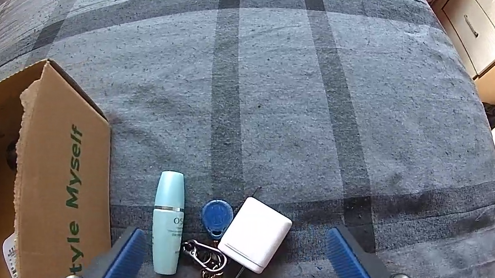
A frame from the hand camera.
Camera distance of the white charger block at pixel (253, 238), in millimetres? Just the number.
187

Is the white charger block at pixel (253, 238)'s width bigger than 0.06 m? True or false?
false

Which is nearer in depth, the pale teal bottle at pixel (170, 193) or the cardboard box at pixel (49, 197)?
cardboard box

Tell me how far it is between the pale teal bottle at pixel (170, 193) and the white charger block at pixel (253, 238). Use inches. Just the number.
2.9

